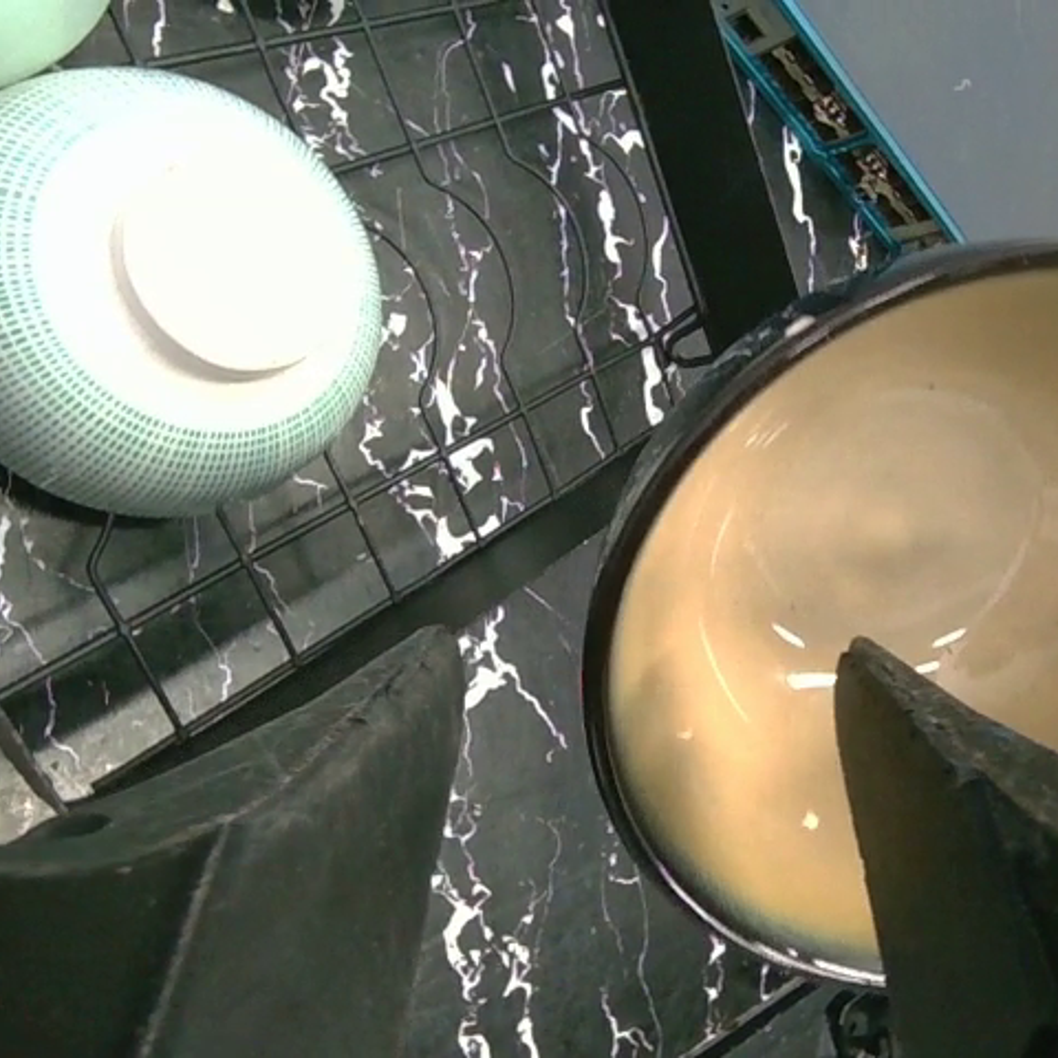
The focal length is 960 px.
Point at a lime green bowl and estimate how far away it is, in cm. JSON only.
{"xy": [135, 270], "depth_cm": 19.2}
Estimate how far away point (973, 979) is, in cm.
8.7
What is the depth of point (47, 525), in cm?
25.2
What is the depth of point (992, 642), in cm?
16.3
